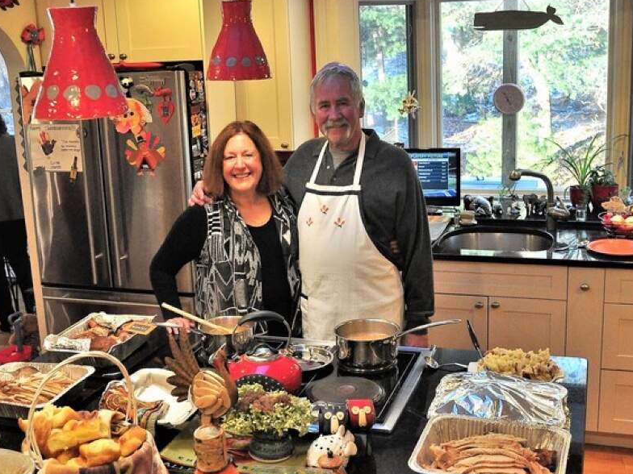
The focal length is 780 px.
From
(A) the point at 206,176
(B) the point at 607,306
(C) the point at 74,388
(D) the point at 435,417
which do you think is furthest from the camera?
(B) the point at 607,306

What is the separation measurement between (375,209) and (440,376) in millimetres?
686

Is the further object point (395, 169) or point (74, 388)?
point (395, 169)

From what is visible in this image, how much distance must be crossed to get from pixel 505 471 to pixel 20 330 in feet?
6.16

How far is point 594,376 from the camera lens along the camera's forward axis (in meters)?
3.49

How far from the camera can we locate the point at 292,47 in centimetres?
402

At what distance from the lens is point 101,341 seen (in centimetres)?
220

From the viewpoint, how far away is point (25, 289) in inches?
217

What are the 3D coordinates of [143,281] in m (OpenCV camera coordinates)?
(-0.90, 0.23, 4.05)

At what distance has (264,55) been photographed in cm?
294

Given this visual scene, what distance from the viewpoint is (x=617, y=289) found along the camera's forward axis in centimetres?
342

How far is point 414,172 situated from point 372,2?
239 centimetres

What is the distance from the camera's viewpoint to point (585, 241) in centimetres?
374

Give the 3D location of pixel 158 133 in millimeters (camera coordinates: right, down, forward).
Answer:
(-778, -511, 3835)

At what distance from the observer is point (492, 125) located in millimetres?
4710

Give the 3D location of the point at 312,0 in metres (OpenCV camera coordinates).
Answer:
(-0.02, -1.30, 4.28)

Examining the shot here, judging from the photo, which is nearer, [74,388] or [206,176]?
[74,388]

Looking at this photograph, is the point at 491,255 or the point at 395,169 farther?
the point at 491,255

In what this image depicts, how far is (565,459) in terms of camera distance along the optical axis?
1514 millimetres

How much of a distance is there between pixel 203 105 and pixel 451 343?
1.68 m

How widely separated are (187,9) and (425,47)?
5.09ft

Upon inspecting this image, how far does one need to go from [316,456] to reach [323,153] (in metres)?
1.30

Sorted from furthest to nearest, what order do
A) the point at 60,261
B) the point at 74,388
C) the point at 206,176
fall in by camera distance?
the point at 60,261, the point at 206,176, the point at 74,388
